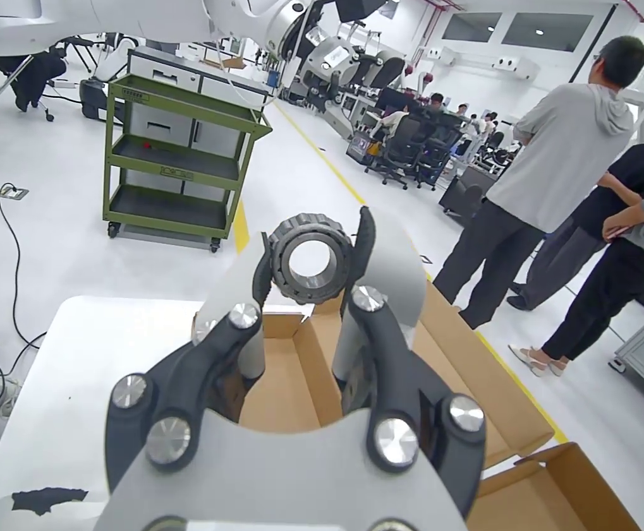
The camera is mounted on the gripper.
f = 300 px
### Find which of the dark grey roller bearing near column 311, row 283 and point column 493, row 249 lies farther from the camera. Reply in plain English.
Looks like point column 493, row 249.

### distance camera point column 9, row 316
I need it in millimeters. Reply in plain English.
983mm from the camera.

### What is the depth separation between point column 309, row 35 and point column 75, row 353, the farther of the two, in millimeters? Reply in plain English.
That's about 126mm.

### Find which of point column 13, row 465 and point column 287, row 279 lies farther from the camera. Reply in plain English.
My answer is point column 13, row 465.

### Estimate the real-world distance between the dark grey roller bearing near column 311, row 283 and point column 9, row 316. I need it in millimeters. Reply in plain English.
Straight line: 1440mm.

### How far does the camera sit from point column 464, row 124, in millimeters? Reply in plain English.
4297mm.

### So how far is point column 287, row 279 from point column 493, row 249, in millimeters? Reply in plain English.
It comes to 1718mm.

